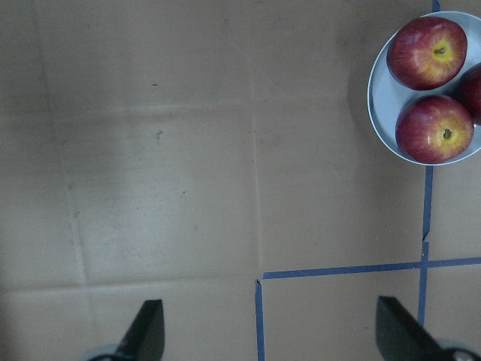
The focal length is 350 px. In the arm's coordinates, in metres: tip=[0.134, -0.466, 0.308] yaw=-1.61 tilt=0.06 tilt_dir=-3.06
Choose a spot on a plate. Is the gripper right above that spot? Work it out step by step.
Plate: at (388, 97)
Spot straight below the gripper: (250, 189)
Error right in the picture ≈ 0.176 m
Error up in the picture ≈ 0.117 m
Picture right, in the arm's axes = (cos(yaw), sin(yaw)) = (cos(-1.61), sin(-1.61)) = (-0.039, -0.999)
Picture up, in the arm's axes = (-sin(yaw), cos(yaw)) = (0.999, -0.039)
Move = error right × picture right + error up × picture up = 0.176 × (-0.039, -0.999) + 0.117 × (0.999, -0.039) = (0.110, -0.180) m
Goal = tip + move = (0.134, -0.466) + (0.110, -0.180) = (0.244, -0.646) m
Distance to move = √(0.110² + (-0.180)²) = 0.211 m
Lined up (within 0.02 m)? 0.211 ≥ 0.02, so no
